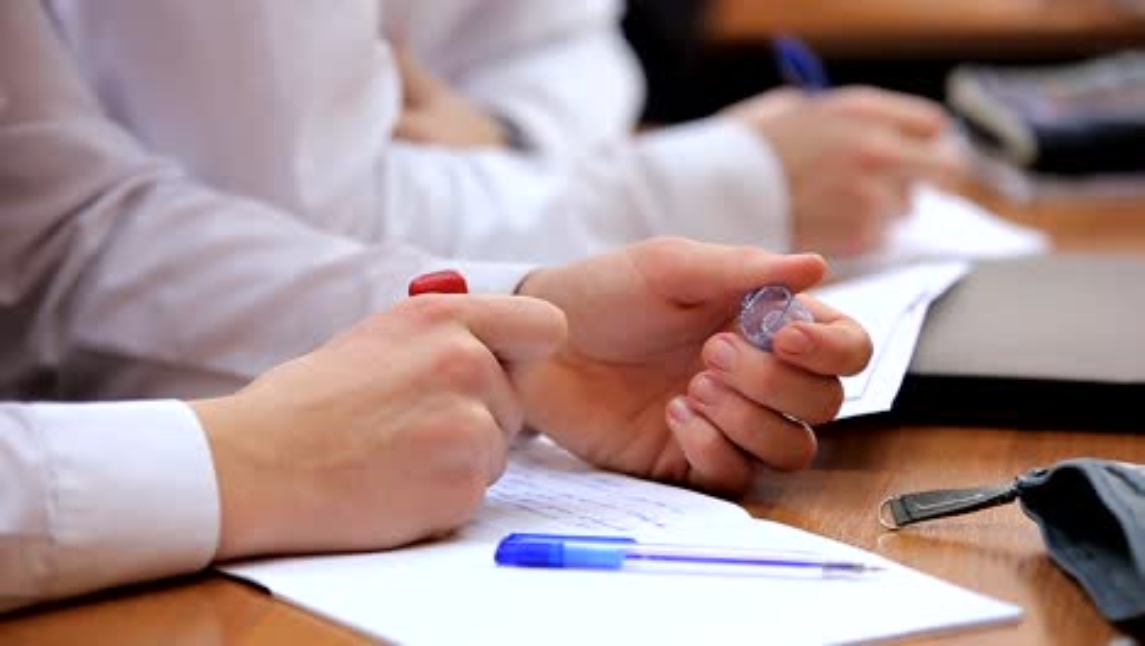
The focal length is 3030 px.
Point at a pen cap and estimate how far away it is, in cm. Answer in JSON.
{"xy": [561, 551], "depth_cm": 114.7}
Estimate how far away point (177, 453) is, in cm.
116.5
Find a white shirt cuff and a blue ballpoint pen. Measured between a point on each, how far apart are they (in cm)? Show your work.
White shirt cuff: at (125, 493), depth ~ 115.3 cm
Blue ballpoint pen: at (656, 554), depth ~ 114.2 cm
Gap across the image ~ 20.3 cm
Depth gap = 115.3 - 114.2 = 1.1 cm
Total distance = sqrt(gap across the image**2 + depth gap**2) = sqrt(20.3**2 + 1.1**2) = 20.3 cm
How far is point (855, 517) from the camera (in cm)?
120.1
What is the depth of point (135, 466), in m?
1.16
